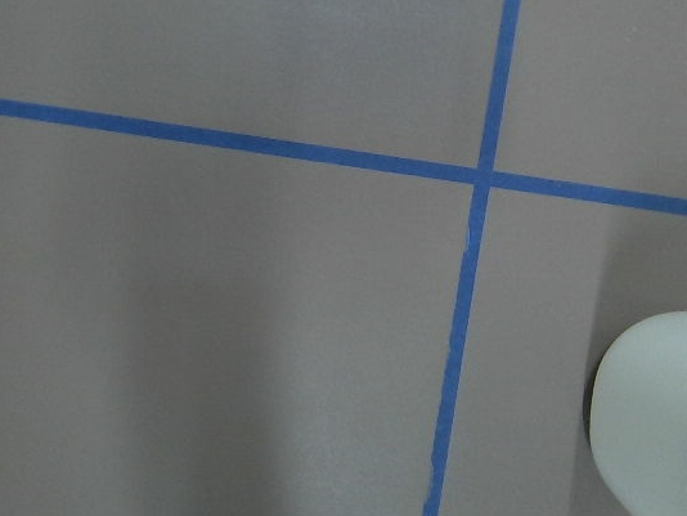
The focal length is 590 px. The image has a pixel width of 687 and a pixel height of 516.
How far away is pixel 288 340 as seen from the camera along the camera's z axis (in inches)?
14.49

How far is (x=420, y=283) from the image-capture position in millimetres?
369

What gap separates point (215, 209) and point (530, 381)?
223 millimetres

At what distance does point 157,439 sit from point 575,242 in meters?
0.287

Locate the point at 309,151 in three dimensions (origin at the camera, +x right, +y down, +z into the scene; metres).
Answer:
(-0.021, -0.065, 0.364)

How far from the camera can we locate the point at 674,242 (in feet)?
1.221

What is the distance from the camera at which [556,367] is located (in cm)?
37.3

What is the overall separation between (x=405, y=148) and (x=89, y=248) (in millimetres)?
203

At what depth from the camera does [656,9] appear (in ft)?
1.202

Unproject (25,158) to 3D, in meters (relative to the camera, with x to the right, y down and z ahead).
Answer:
(-0.194, -0.060, 0.359)

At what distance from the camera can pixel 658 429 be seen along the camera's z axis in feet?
0.933

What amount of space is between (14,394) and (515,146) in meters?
0.344

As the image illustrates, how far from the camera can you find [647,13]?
0.367 meters

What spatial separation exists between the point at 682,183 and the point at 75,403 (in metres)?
0.400

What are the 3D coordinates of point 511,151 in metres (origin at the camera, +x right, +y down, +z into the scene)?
(0.103, -0.066, 0.367)

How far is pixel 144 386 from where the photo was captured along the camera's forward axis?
0.367m

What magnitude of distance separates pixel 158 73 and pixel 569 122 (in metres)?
0.253

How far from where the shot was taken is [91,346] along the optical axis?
36.5 centimetres
